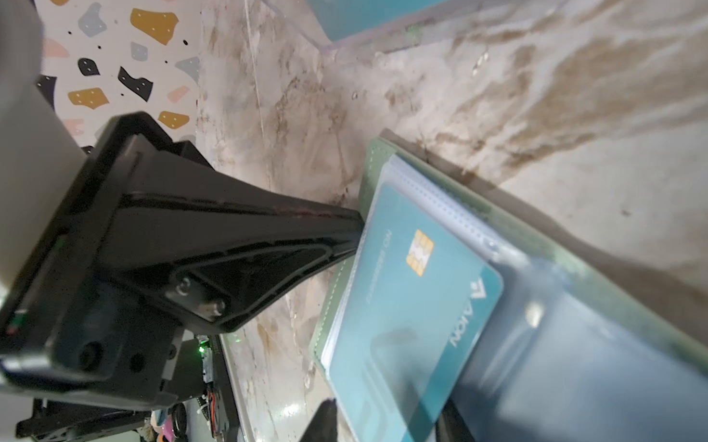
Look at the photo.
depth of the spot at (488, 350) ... 7.5cm
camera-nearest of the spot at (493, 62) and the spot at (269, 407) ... The spot at (493, 62)
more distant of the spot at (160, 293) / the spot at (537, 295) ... The spot at (160, 293)
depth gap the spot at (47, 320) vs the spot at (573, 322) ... 3.6cm
